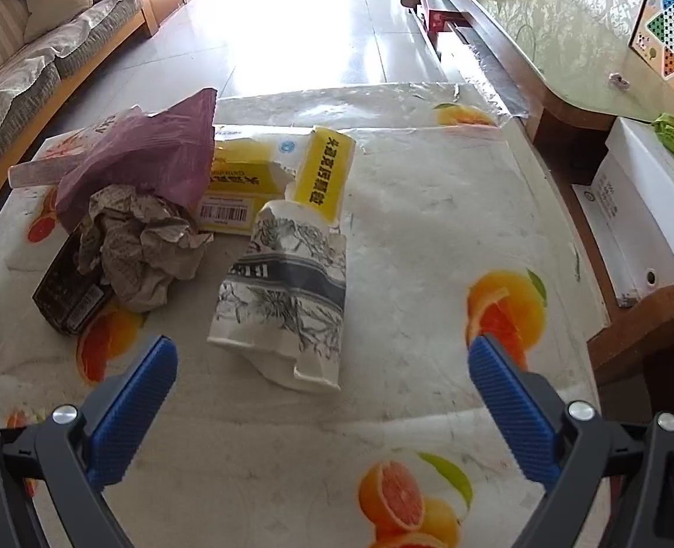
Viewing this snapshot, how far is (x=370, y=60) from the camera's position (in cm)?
118.7

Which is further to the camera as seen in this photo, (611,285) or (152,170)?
(611,285)

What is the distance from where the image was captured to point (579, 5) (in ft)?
2.114

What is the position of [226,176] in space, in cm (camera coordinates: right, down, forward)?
(-6.8, -5.9, 20.7)

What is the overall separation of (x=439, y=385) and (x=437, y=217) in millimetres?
109

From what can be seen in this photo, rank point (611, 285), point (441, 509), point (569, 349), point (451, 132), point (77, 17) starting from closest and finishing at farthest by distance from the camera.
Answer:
point (441, 509), point (569, 349), point (451, 132), point (611, 285), point (77, 17)

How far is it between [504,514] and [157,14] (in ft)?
8.581

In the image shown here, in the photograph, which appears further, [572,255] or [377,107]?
[572,255]

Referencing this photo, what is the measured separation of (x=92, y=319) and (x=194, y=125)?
147 millimetres

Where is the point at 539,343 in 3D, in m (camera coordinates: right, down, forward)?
(0.113, 0.041, 0.177)

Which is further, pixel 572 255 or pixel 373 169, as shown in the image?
pixel 572 255

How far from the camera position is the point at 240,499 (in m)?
0.148

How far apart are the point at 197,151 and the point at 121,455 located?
160 mm

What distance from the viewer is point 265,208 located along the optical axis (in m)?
0.179

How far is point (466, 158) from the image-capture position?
25.3 centimetres

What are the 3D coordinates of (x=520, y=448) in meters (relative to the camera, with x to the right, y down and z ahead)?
(0.046, 0.045, 0.075)

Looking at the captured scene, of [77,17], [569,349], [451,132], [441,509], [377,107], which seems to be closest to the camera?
[441,509]

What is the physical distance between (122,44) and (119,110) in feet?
3.055

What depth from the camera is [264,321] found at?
175 millimetres

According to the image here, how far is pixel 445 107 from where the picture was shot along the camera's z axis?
28.9 centimetres

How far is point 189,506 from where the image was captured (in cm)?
14.5

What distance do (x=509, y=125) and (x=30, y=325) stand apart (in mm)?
738

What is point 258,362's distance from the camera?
181mm
